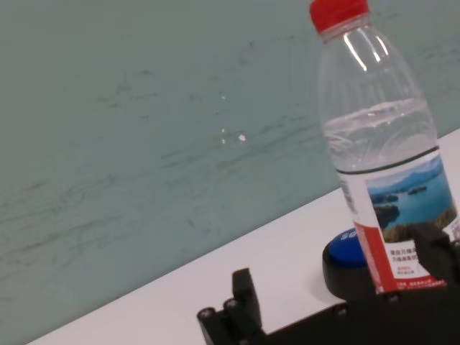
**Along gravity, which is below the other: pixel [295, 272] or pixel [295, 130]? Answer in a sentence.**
It's pixel [295, 272].

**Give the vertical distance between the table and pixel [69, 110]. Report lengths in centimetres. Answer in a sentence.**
Its height is 22.6 cm.

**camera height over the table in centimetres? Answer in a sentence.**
It's 20.6 cm up.

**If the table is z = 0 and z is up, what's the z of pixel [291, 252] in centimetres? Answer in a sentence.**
Its height is 0.0 cm.

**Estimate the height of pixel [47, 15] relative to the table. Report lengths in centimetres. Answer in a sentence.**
Its height is 32.7 cm.

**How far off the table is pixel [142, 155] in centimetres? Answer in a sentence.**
Its height is 14.9 cm.

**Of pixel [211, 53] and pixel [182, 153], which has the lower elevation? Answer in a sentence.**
It's pixel [182, 153].

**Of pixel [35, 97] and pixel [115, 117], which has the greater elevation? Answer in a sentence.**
Pixel [35, 97] is higher.

